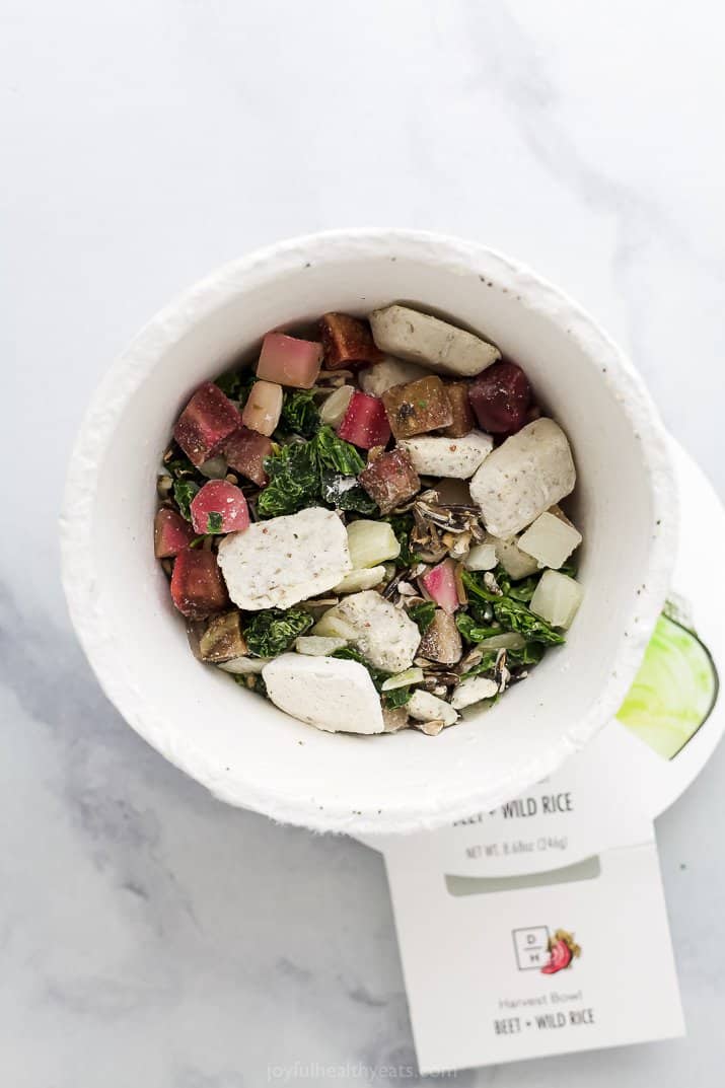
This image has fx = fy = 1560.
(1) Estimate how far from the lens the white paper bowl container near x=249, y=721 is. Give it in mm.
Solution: 387 millimetres
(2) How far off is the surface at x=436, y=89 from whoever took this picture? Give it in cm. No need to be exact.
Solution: 45 centimetres
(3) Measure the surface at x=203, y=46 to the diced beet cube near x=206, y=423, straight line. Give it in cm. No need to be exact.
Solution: 13 centimetres
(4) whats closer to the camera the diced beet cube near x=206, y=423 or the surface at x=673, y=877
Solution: the diced beet cube near x=206, y=423
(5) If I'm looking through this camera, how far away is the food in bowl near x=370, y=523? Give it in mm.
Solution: 394 millimetres
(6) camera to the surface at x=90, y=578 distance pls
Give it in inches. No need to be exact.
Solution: 14 inches
